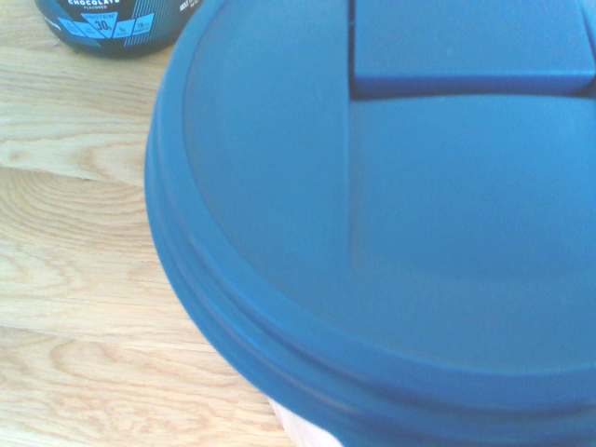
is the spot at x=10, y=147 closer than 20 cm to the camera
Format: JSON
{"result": false}
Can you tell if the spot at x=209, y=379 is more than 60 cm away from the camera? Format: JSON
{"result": false}
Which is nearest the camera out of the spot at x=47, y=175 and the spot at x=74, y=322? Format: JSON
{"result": "spot at x=74, y=322"}
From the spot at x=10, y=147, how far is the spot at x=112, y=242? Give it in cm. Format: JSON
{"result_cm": 10.3}
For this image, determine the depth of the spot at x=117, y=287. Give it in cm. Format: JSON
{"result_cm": 31.8}
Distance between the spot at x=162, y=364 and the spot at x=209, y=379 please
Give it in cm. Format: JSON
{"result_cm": 2.6}
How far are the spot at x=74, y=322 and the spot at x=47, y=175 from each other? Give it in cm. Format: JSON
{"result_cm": 10.2}
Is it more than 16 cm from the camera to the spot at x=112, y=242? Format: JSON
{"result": true}
